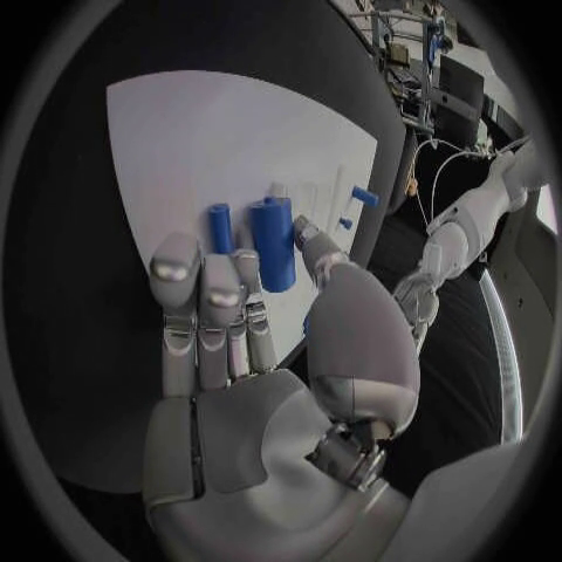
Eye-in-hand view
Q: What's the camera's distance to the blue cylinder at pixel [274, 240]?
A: The camera is 0.125 metres from the blue cylinder at pixel [274, 240].
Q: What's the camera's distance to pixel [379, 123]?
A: The camera is 0.220 metres from pixel [379, 123].
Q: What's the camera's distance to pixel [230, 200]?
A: The camera is 0.111 metres from pixel [230, 200].
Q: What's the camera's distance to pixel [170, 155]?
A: The camera is 0.069 metres from pixel [170, 155].
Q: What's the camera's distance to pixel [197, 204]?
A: The camera is 0.095 metres from pixel [197, 204].
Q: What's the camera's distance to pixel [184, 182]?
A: The camera is 0.083 metres from pixel [184, 182].
